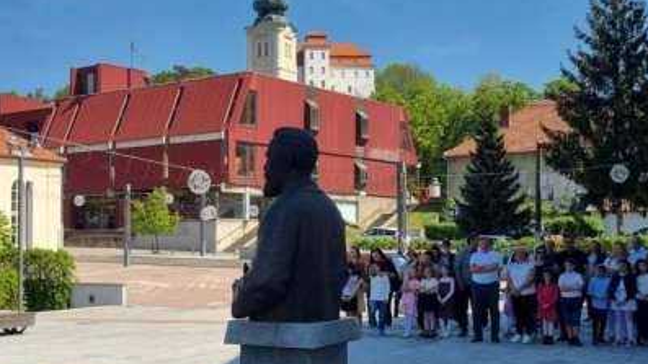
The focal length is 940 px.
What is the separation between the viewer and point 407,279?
18081mm

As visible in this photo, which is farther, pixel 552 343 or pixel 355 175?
pixel 355 175

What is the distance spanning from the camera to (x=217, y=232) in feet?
200

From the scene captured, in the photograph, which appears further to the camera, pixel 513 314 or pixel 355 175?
pixel 355 175

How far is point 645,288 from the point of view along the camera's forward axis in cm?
1590

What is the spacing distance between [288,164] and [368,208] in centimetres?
6792

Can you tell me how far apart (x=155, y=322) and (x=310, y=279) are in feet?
55.8

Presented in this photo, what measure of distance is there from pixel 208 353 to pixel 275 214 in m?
10.4

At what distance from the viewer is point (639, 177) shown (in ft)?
144

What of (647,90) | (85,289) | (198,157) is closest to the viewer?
(85,289)

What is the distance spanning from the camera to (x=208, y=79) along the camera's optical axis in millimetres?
65226

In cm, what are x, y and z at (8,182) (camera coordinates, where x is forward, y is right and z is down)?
(4998, -1708, -3)

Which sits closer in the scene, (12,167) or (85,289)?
(85,289)

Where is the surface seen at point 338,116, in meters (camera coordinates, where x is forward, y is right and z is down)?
(70.68, 1.04, -4.82)

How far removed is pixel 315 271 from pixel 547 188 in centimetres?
5569

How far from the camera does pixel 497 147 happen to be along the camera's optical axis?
169 feet

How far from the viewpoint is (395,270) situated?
2042 cm

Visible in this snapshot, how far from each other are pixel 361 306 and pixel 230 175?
4342 centimetres

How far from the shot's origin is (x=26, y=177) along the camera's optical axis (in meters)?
49.5

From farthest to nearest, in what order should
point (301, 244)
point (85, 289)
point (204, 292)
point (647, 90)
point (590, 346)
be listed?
point (647, 90) → point (204, 292) → point (85, 289) → point (590, 346) → point (301, 244)

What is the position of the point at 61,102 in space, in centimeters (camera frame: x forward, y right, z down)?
(7281, -2057, -629)

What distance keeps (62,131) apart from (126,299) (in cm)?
4414

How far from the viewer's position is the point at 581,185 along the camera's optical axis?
4585cm
